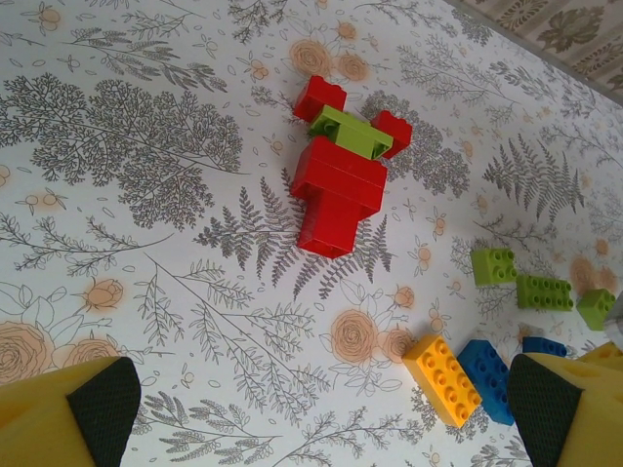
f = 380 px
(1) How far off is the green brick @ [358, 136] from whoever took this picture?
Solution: 29.5 cm
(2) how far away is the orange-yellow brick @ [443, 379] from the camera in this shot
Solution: 28.9 cm
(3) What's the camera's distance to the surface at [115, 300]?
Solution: 23.6 cm
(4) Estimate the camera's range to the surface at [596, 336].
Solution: 39.7 cm
